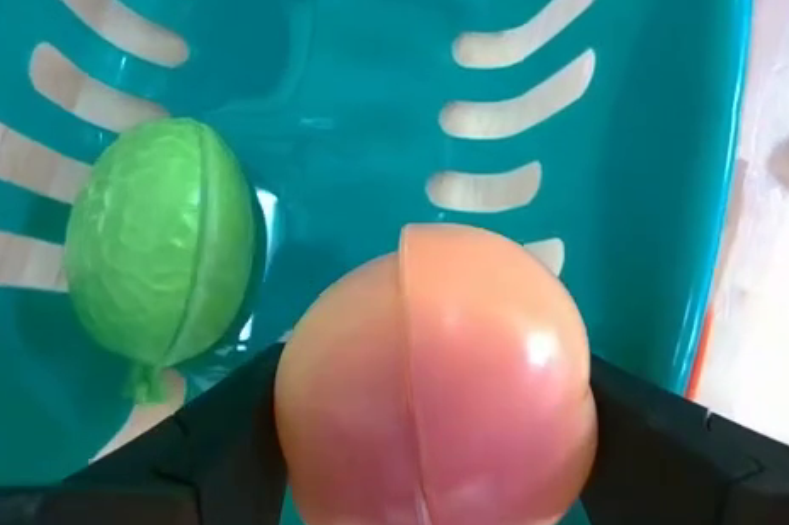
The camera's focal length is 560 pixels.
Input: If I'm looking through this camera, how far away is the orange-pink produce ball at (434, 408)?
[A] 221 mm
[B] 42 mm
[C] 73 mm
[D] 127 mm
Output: C
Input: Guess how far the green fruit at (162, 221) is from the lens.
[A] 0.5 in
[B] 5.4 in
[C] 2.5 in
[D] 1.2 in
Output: B
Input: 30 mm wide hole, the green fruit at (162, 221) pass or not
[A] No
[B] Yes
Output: A
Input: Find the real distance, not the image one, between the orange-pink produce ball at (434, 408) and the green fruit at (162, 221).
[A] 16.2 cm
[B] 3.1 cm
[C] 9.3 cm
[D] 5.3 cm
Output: C
